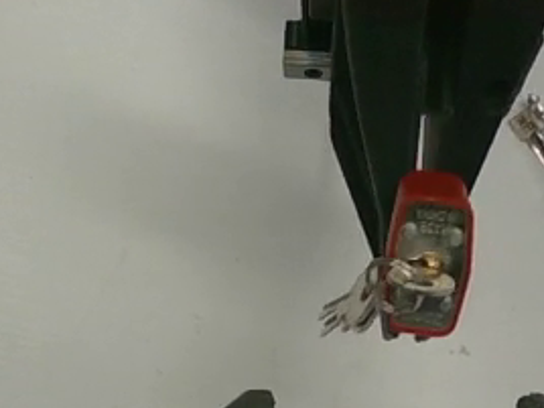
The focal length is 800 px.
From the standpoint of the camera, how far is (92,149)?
378mm

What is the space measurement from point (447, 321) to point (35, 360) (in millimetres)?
207

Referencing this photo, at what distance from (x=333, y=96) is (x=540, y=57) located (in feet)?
1.066

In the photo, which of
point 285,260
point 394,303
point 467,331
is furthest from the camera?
point 467,331

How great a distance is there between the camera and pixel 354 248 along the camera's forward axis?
0.413 m

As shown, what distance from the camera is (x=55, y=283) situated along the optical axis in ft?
1.136

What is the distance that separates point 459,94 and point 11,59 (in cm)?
23.7

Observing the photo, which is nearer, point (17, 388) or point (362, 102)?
point (362, 102)

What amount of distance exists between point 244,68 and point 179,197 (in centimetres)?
8.5

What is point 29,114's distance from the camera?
0.373 m

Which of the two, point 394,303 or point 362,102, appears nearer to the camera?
point 394,303

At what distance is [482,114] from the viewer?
212 mm

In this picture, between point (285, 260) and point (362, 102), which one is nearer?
point (362, 102)

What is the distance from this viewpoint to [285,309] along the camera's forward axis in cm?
38.3

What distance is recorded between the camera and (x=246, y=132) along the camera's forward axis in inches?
16.29

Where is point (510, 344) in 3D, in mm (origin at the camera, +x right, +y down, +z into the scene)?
(134, 78, 431)

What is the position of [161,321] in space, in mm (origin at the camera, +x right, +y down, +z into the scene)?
(-48, 52, 357)

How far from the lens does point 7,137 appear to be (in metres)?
0.364

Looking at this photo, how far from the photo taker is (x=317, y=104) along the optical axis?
0.439 m

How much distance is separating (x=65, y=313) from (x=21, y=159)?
0.229 feet

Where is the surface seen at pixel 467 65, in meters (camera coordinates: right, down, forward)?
(0.050, -0.035, 0.203)

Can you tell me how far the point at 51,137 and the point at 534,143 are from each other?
0.289 meters

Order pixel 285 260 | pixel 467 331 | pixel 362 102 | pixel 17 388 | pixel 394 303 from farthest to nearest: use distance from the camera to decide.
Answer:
pixel 467 331, pixel 285 260, pixel 17 388, pixel 362 102, pixel 394 303
